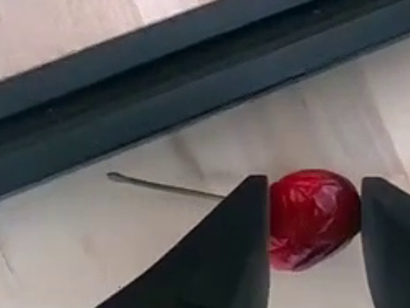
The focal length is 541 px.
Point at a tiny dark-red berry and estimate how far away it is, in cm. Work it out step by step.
Location: (313, 217)
Edge pixels: (314, 169), (314, 262)
Span in pixels = 262 - 169 = 93 px
Actual span ≈ 1.9 cm
Depth = focal length * actual span / span in pixels = 541 * 1.9 / 93 = 11.1 cm
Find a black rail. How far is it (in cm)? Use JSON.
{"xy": [245, 60], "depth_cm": 10.5}
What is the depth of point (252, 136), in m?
0.124
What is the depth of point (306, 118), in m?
0.126
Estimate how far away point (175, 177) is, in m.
0.120
